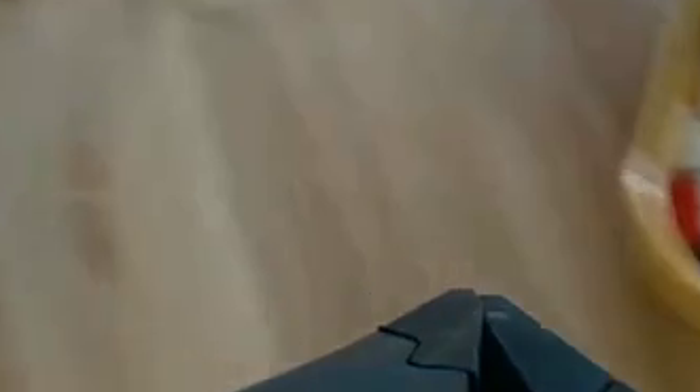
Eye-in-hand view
Where along the depth axis is the surface at (639, 85), counting from the camera? Tell me briefly.
Answer: Close to 233 mm.
Where along the depth axis is the surface at (520, 22), counting from the camera? Tell me briefly.
Answer: Close to 251 mm.
Where along the depth axis is the surface at (423, 251), counting from the camera? Tell me briefly.
Answer: Close to 232 mm.
Where along the depth axis is the surface at (544, 140), counting from the camera? Tell me briefly.
Answer: Close to 235 mm.
Where along the depth axis is the surface at (26, 56), counting from the camera? Tell me briefly.
Answer: Close to 294 mm.
Where along the depth axis is the surface at (673, 128), counting from the camera? Tell me briefly.
Answer: Close to 220 mm.
Depth reading at the surface at (11, 172)? Tell me briefly.
Answer: Roughly 278 mm.
